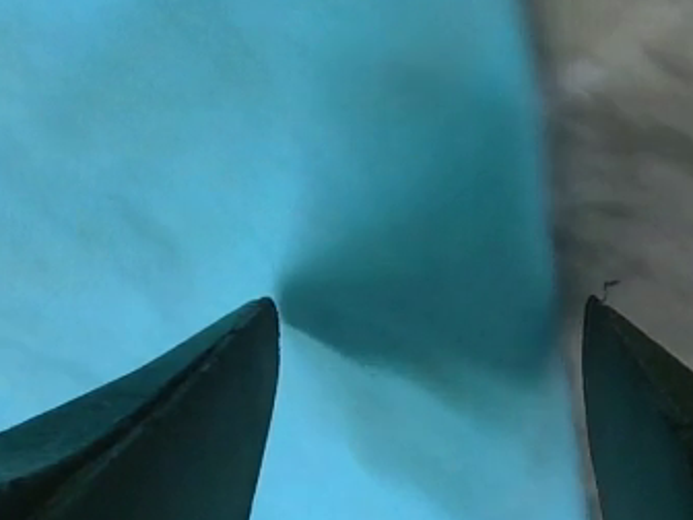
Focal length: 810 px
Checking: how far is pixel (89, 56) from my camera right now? I'd say 147 millimetres.
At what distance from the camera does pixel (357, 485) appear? About 191 millimetres from the camera.
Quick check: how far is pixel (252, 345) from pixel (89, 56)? Best guess: 59 millimetres.
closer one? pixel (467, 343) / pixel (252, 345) Looks like pixel (252, 345).
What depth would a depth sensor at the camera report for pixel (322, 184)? The depth is 145 millimetres.
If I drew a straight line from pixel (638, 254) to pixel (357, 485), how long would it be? Straight line: 90 millimetres.
